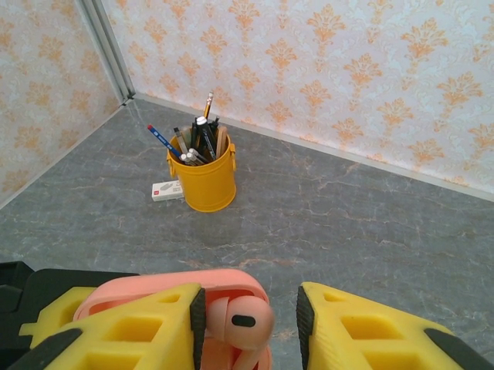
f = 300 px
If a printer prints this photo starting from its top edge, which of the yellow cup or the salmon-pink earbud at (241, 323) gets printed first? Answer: the yellow cup
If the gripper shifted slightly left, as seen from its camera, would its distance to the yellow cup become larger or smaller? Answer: smaller
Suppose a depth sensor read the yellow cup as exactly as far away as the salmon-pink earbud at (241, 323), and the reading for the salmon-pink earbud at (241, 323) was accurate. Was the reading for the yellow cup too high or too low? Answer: too low
